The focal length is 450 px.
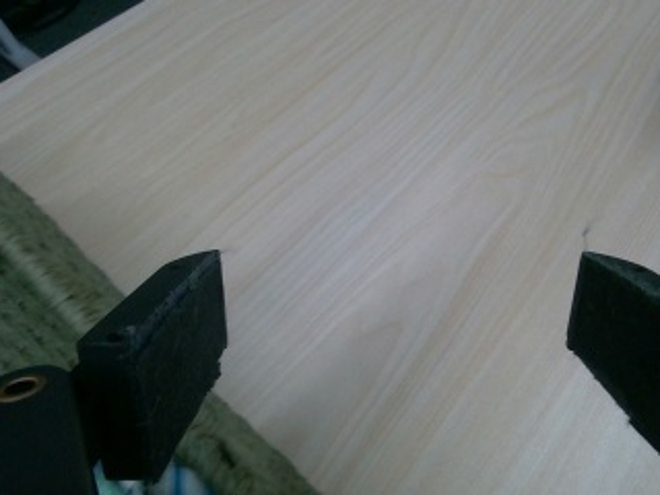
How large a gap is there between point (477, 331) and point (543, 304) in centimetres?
4.3

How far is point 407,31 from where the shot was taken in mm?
377

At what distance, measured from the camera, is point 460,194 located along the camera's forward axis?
0.946ft

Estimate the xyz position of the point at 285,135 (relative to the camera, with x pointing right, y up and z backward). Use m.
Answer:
(-0.031, 0.081, -0.324)

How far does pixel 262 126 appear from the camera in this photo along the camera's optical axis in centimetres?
33.0

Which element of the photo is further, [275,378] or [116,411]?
[275,378]

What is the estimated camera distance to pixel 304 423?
227 mm

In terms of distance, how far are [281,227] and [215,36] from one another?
0.677 feet

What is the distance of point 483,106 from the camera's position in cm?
32.8

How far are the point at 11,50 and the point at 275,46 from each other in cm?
137.2

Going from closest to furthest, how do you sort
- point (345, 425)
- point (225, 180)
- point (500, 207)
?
1. point (345, 425)
2. point (500, 207)
3. point (225, 180)

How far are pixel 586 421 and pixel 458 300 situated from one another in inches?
3.47

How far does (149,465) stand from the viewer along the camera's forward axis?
0.228 feet

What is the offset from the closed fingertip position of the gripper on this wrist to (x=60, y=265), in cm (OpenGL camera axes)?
(-10.4, 0.2, -3.8)

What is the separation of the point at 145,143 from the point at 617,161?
0.331 metres

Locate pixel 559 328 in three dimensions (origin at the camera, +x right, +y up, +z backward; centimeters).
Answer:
(12.8, -4.5, -24.1)

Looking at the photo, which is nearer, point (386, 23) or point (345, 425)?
point (345, 425)

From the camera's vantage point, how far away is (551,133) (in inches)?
12.26

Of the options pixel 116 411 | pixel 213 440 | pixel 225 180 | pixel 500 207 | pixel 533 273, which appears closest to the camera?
pixel 116 411

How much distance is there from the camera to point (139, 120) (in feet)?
1.112

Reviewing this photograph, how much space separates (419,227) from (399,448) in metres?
0.128

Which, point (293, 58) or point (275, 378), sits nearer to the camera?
point (275, 378)

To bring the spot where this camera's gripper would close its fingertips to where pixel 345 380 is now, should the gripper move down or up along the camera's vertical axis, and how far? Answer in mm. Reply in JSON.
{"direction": "down", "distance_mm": 63}

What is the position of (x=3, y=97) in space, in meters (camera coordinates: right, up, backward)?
(-0.251, 0.115, -0.359)

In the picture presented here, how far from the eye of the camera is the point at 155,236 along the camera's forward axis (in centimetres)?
28.8

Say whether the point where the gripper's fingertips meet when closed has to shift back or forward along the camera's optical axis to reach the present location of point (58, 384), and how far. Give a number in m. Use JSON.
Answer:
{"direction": "back", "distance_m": 0.048}

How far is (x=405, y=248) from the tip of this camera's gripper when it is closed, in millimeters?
162
